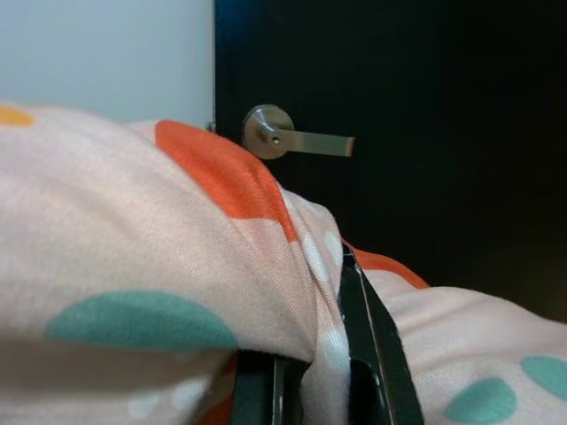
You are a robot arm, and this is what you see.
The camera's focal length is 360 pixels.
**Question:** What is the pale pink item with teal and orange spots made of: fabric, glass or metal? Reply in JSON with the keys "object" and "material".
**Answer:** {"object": "spotted cloth", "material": "fabric"}

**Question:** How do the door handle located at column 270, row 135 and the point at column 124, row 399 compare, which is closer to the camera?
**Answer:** The point at column 124, row 399

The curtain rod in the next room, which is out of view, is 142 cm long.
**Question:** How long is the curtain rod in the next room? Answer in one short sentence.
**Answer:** The curtain rod is 142 cm long.

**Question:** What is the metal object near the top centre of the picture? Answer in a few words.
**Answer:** A lever door handle.

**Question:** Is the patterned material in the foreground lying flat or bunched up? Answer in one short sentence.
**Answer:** It is bunched up.

